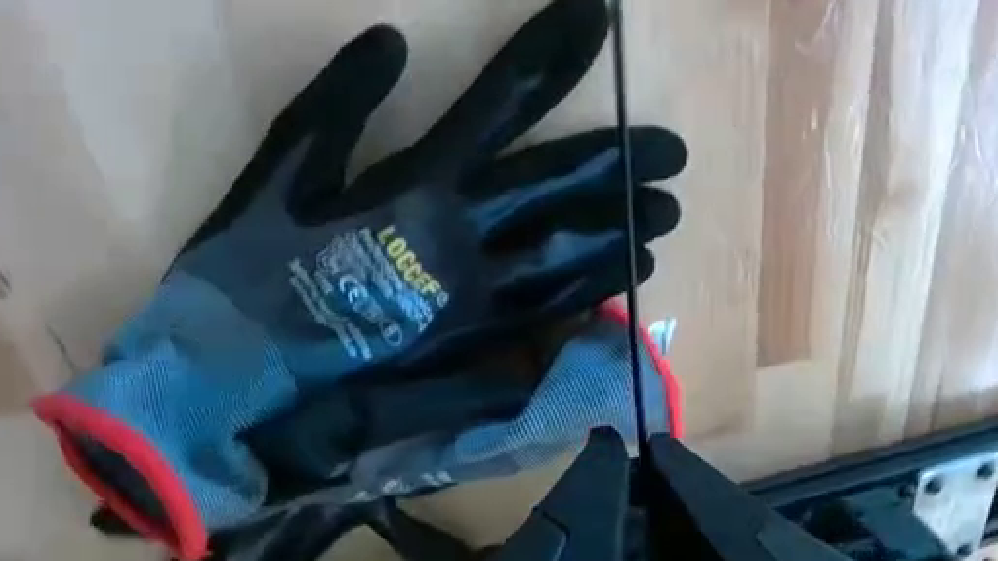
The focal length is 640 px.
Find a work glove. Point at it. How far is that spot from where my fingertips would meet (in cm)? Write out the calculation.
Where the fingertips would meet: at (639, 462), depth ~ 10.9 cm
Work glove: at (338, 282), depth ~ 20.7 cm
Ahead = object depth - fingertip depth = 20.7 - 10.9 = 9.8 cm
Right of the fingertips ~ -8.9 cm
Down from the fingertips ~ -4.2 cm
Total distance = sqrt(ahead**2 + right**2 + down**2) = sqrt(9.8**2 + (-8.9)**2 + (-4.2)**2) = 13.9 cm
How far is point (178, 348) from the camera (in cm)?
20.0
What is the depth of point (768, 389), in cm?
29.4
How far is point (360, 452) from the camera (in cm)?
18.6
